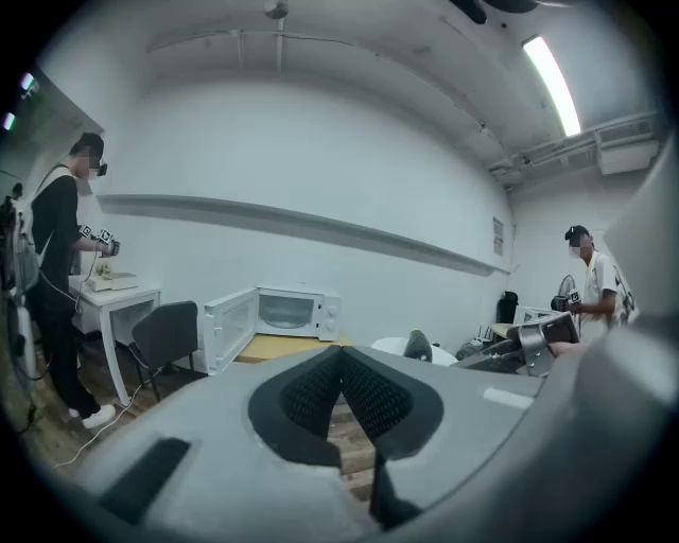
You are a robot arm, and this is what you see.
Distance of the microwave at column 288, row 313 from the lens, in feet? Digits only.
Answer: 3.3
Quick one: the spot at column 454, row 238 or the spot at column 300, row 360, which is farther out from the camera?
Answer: spot at column 454, row 238
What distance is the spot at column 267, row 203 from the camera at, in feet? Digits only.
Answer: 3.2
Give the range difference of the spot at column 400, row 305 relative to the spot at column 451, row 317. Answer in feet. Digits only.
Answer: -0.8
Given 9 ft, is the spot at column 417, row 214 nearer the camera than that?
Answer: Yes.
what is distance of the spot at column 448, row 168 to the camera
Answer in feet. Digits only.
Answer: 4.8
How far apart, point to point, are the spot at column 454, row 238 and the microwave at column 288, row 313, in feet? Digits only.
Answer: 5.8
